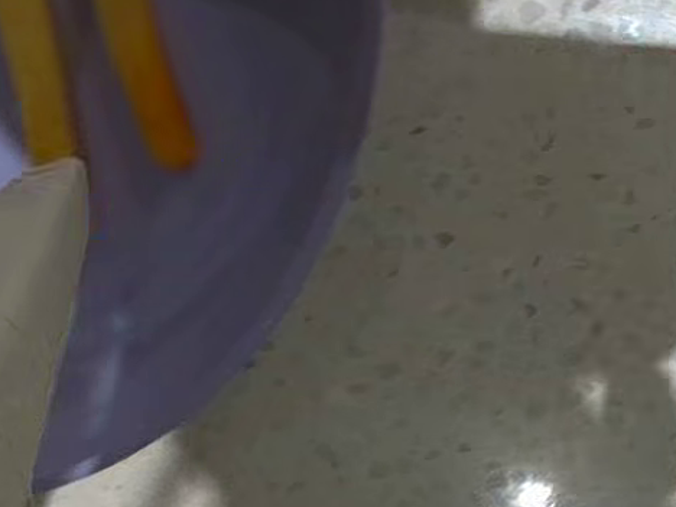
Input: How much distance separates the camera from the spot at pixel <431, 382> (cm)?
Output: 17.8 cm
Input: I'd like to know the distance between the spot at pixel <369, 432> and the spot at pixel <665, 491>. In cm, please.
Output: 5.7 cm
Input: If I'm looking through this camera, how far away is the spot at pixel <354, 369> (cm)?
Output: 18.0 cm
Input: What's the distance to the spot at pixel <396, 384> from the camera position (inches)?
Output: 7.1 in
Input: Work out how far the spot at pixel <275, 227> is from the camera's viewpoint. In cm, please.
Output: 16.3 cm
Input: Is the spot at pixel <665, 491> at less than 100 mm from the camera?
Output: No
